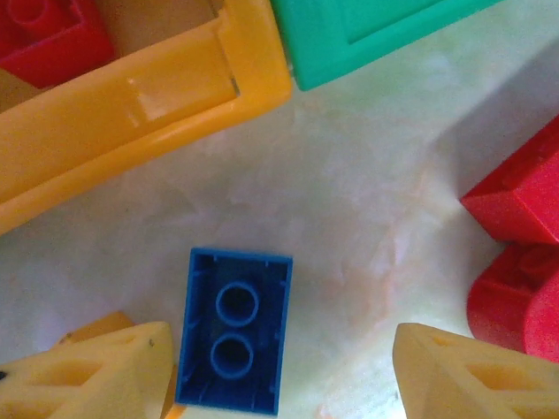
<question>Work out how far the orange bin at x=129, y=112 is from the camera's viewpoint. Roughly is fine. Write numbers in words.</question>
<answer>ninety-three millimetres</answer>
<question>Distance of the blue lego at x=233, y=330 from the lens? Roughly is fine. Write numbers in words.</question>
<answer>one hundred fifteen millimetres</answer>
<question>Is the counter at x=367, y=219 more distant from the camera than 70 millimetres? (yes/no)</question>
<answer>yes</answer>
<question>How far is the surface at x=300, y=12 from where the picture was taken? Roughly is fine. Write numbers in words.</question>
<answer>eighty-six millimetres</answer>
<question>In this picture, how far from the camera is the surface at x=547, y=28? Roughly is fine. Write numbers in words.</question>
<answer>one hundred twenty-nine millimetres</answer>
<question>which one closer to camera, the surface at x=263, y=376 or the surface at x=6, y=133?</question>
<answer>the surface at x=6, y=133</answer>
